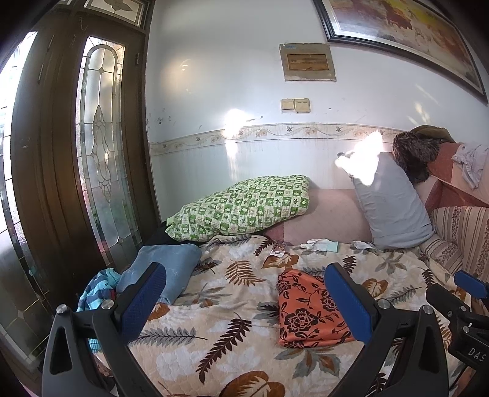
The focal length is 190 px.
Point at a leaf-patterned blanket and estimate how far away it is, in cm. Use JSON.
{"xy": [213, 344], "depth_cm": 37.6}
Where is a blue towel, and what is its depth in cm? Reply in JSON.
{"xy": [179, 259], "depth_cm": 66.3}
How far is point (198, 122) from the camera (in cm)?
113.2
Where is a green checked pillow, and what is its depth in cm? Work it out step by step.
Pixel: (253, 204)
Opposite edges: (169, 235), (308, 184)
Size in pixels = sqrt((308 - 169)^2 + (235 - 184)^2) = 148 px
Real size ≈ 69.9 cm
Depth = focal length * real size / size in pixels = 190 * 69.9 / 148 = 89.7 cm
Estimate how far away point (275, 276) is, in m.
0.641
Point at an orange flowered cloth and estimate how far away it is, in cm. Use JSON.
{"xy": [311, 320], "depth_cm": 37.0}
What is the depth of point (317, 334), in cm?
33.3
